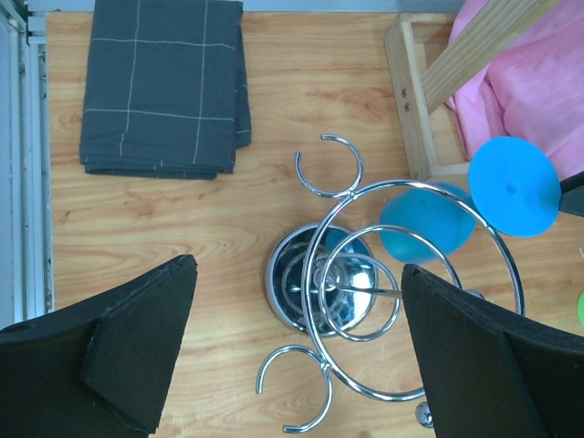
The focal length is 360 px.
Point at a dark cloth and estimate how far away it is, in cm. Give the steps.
Location: (167, 104)
Edge pixels: (86, 89), (246, 89)
Size in the image = 246 - 86 = 160 px
True size ≈ 19.8 cm
Distance from the camera = focal length × true size / size in the image = 360 × 19.8 / 160 = 44.5 cm
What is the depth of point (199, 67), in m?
0.455
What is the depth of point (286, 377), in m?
0.437
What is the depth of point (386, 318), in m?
0.469
